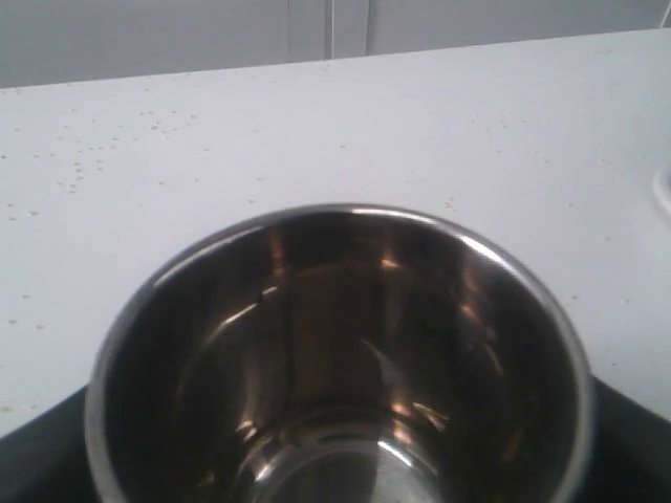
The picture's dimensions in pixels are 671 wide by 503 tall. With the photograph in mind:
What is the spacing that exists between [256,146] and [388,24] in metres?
0.154

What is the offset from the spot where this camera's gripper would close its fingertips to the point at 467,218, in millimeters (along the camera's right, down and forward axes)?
(56, -36, 104)

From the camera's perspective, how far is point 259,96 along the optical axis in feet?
0.984

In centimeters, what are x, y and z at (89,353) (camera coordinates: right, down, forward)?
(-8.0, 4.1, 17.1)

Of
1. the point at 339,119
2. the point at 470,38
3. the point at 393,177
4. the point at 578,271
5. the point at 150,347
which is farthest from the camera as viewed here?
the point at 470,38

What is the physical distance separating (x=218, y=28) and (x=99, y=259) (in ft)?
0.612

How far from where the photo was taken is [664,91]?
0.318 metres

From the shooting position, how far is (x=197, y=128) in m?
0.274

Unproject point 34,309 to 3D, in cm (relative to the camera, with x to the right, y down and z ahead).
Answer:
(-10.6, 2.9, 18.4)

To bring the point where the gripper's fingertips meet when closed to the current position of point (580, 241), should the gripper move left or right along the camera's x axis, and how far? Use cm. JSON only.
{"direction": "right", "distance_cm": 10.0}

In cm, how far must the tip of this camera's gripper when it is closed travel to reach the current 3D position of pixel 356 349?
1.9

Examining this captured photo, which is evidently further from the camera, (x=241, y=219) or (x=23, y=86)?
(x=23, y=86)

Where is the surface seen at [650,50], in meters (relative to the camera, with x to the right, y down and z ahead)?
(0.224, -0.125, 0.368)

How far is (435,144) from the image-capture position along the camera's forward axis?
10.47 inches

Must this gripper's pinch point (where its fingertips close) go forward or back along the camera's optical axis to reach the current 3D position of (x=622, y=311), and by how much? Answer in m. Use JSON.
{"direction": "forward", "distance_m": 0.069}

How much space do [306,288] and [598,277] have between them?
141 mm

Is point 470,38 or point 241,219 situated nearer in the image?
point 241,219

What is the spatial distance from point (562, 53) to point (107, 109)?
29.4 centimetres

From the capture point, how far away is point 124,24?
31.4 cm

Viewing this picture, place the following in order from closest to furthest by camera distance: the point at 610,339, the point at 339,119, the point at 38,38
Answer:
the point at 610,339 → the point at 339,119 → the point at 38,38

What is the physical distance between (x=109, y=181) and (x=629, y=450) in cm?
22.8

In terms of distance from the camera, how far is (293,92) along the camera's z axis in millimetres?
303

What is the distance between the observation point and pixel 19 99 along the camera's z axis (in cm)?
29.4

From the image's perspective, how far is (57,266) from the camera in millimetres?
199

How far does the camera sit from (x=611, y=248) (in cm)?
21.1

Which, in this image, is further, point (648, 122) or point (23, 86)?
point (23, 86)

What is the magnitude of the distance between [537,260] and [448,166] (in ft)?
0.223
